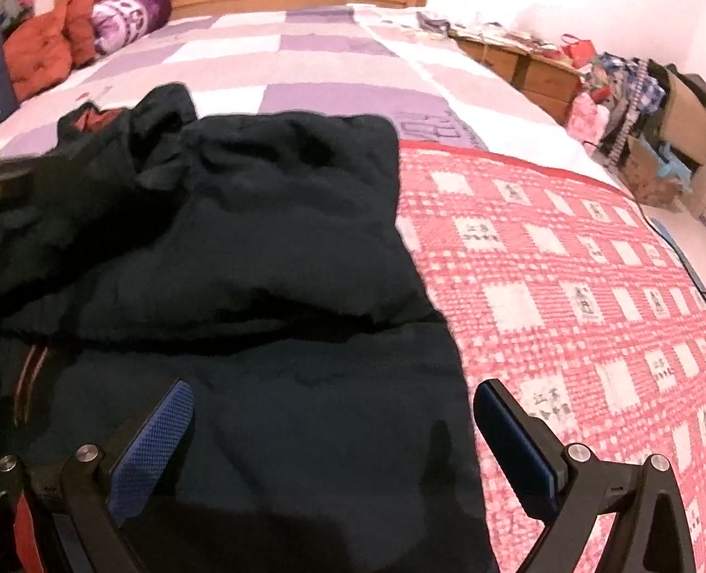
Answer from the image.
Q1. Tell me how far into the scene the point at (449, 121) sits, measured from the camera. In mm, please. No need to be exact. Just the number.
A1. 459

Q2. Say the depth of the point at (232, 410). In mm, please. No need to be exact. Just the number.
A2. 137

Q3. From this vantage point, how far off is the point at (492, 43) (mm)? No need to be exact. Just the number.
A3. 1201

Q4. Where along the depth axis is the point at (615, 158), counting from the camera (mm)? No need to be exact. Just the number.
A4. 1608

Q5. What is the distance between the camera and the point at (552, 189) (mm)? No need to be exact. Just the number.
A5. 377

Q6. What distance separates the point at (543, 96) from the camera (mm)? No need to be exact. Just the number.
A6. 1467

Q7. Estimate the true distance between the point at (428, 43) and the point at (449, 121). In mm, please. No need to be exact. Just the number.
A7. 813

